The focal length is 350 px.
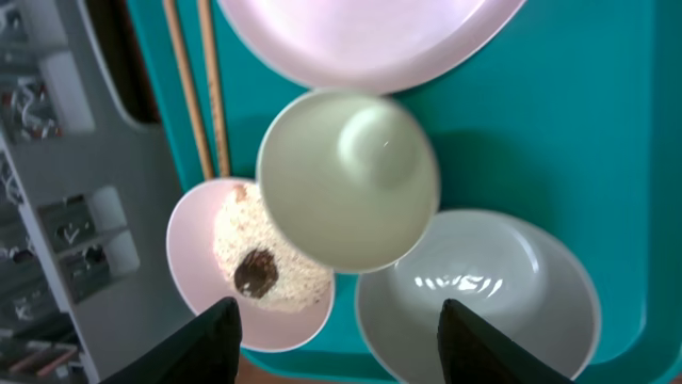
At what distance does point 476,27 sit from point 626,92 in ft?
0.270

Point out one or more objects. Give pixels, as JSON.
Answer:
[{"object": "cup", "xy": [348, 175]}]

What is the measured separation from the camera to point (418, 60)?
0.192 metres

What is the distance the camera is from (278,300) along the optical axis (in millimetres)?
259

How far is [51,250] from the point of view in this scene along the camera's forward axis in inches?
7.49

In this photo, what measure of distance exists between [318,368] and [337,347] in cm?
2.3

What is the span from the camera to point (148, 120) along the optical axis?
0.831 feet

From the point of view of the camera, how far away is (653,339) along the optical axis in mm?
197

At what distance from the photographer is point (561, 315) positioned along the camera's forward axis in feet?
0.666

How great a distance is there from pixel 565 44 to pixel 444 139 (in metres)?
0.076

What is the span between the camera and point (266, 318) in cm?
25.8

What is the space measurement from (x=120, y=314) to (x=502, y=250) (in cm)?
24.6

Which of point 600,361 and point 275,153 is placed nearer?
point 275,153

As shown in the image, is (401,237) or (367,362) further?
(367,362)

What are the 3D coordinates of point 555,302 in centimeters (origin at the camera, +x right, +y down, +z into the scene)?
(13.0, 6.7, 20.5)

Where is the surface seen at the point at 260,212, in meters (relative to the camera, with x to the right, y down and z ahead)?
(-0.054, 0.016, 0.243)

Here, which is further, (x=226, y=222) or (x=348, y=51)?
(x=226, y=222)

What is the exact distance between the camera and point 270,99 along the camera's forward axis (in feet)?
0.759
